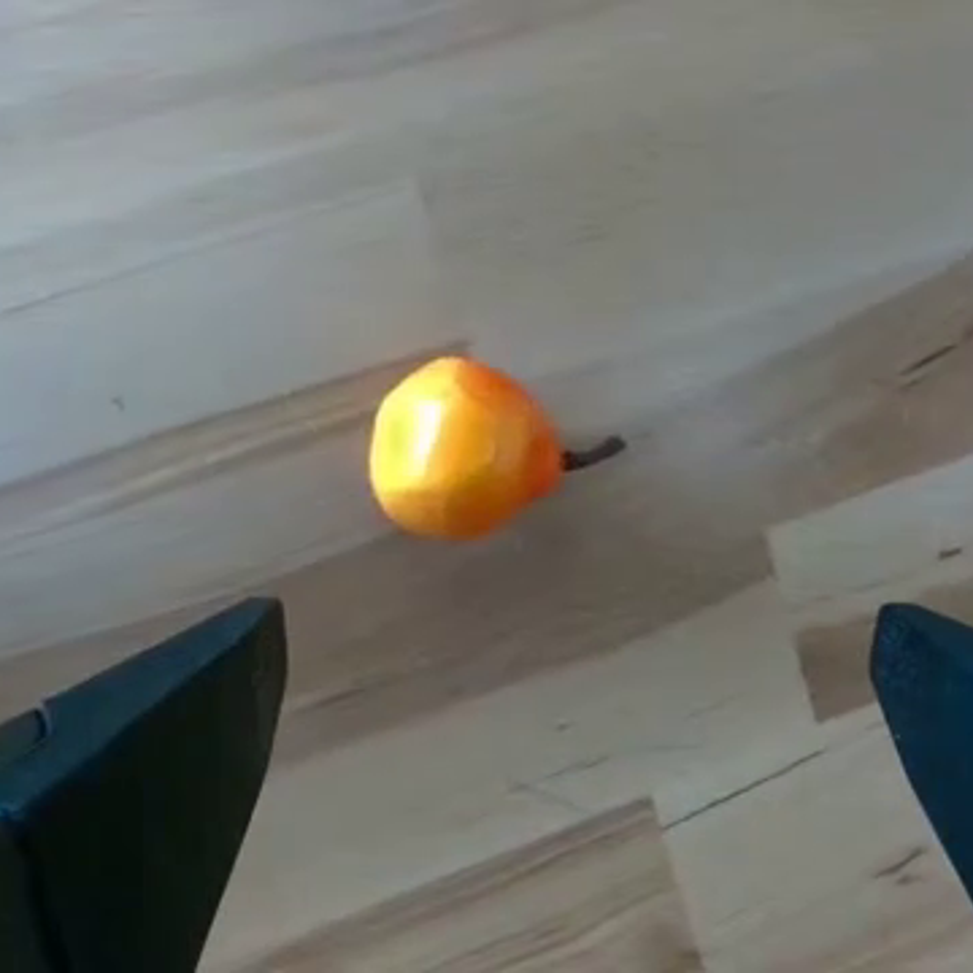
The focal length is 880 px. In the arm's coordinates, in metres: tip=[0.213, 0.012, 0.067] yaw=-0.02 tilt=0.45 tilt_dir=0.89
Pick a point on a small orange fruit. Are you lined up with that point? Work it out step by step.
Small orange fruit: at (466, 450)
Going straight down, the gripper lands at: (454, 591)
Gap right in the picture ≈ -0.004 m
Gap up in the picture ≈ 0.027 m
Picture right, in the arm's axes = (cos(yaw), sin(yaw)) = (cos(-0.02), sin(-0.02)) = (1.000, -0.020)
Picture up, in the arm's axes = (-sin(yaw), cos(yaw)) = (0.020, 1.000)
Move = gap right * picture right + gap up * picture up = -0.004 * (1.000, -0.020) + 0.027 * (0.020, 1.000) = (-0.003, 0.027) m
Goal = tip + move = (0.213, 0.012) + (-0.003, 0.027) = (0.210, 0.039) m
Distance to move = sqrt((-0.003)^2 + 0.027^2) = 0.027 m
Lined up (within 0.02 m)? 0.027 >= 0.02, so no
